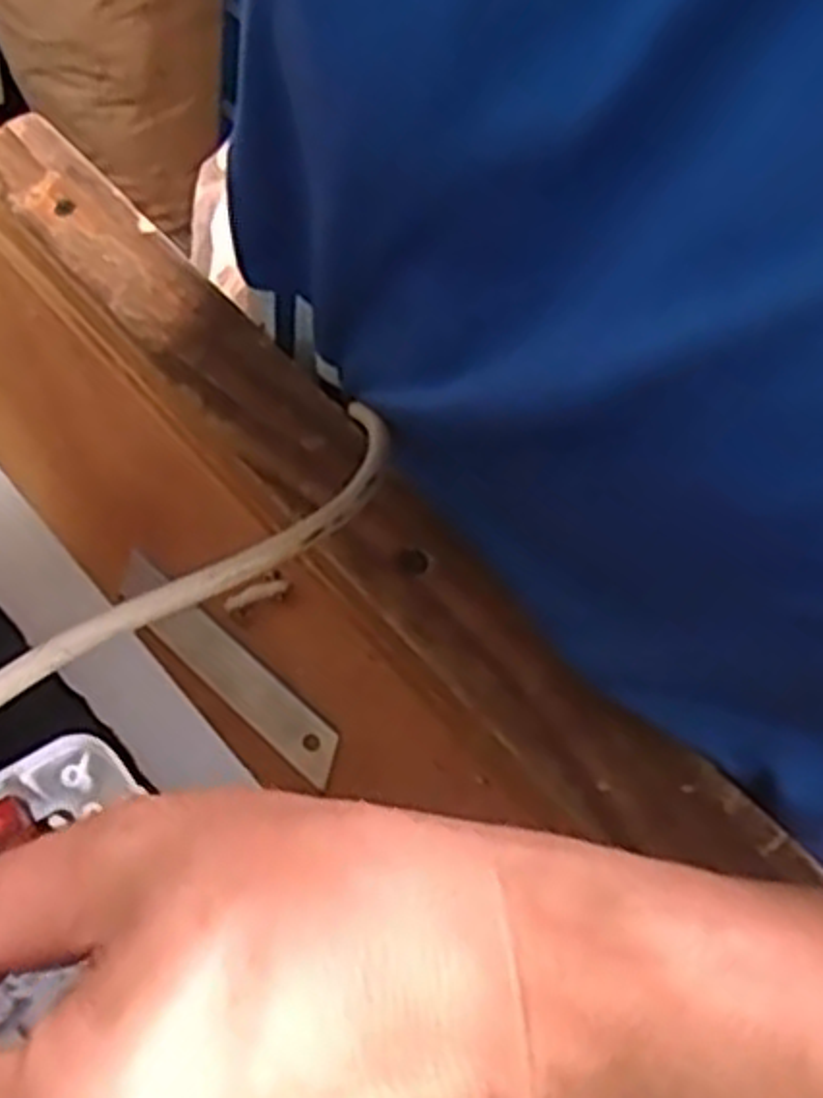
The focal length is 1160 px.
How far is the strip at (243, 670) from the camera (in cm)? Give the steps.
Edge pixels: (125, 574), (333, 767)
Real size: about 9.1 cm
Size in the image = sqrt((333 - 125)^2 + (767 - 574)^2) = 284 px
Depth = focal length * real size / size in the image = 1160 * 9.1 / 284 = 37.2 cm
